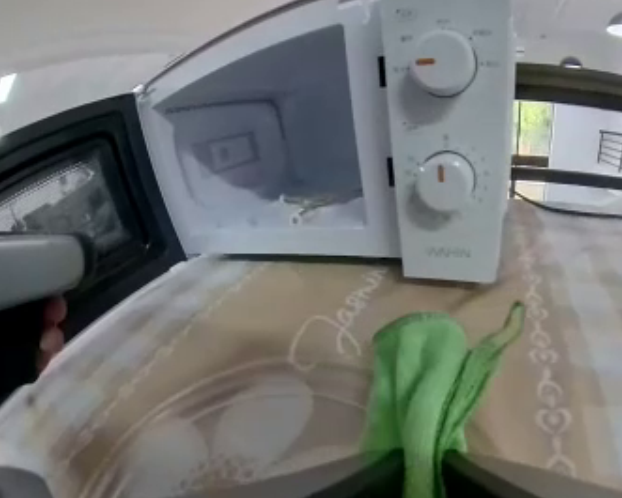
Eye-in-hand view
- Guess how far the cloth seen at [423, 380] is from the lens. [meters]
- 0.095m
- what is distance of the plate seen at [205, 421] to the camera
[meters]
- 0.170m
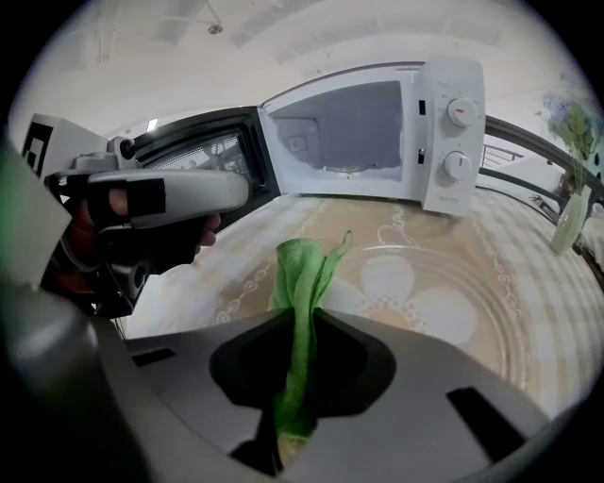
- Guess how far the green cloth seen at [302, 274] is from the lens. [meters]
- 0.113m
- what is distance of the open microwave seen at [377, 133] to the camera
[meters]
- 0.332m
